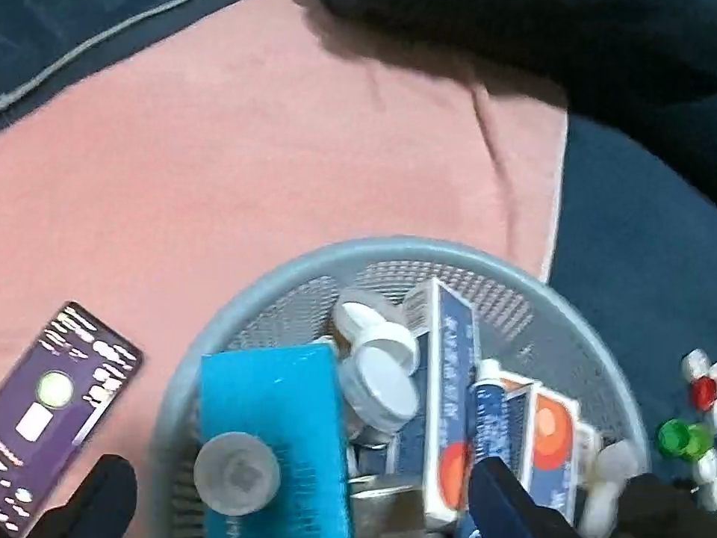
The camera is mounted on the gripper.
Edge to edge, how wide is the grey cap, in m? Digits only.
0.029

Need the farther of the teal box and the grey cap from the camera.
teal box

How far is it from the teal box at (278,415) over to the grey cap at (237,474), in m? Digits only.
0.031

